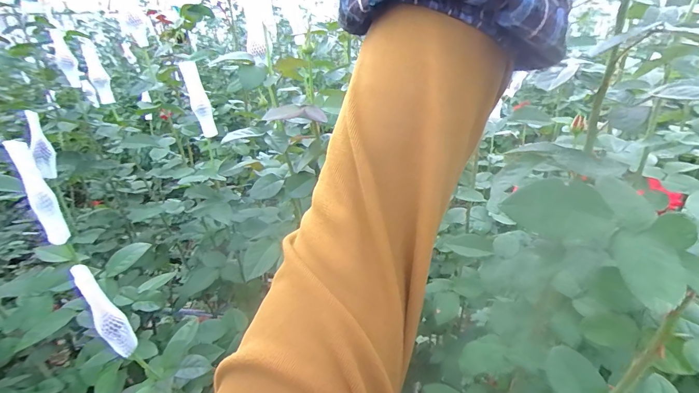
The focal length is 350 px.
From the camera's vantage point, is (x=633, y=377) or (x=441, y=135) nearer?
(x=441, y=135)

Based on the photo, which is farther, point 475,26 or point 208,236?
point 208,236

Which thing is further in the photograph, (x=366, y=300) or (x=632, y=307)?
(x=632, y=307)

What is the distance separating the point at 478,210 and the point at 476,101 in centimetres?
44.4

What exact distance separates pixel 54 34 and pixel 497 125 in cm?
79.0

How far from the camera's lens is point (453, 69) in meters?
0.143

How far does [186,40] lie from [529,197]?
0.827 metres

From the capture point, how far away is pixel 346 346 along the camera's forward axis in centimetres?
13.4

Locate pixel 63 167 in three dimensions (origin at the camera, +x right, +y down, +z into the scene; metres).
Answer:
(-0.543, -0.056, 0.673)

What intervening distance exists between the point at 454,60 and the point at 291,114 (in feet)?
0.546

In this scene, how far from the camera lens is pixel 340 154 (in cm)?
16.0

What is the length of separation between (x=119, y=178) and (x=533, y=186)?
783 millimetres

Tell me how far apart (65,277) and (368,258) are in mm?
475

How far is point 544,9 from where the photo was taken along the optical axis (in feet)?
0.428

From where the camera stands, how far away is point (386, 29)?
155mm

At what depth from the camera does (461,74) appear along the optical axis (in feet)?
0.479

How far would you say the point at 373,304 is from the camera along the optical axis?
5.81 inches

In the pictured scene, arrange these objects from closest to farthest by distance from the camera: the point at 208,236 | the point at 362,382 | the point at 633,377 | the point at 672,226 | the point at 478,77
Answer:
the point at 362,382
the point at 478,77
the point at 672,226
the point at 633,377
the point at 208,236

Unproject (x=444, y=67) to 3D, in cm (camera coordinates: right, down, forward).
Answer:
(3.8, -5.1, 14.2)

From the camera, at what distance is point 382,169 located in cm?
15.1

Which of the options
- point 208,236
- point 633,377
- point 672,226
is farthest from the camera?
point 208,236

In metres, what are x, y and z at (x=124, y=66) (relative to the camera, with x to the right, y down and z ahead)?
(-1.245, -0.719, 1.961)

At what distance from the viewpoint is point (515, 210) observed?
8.77 inches
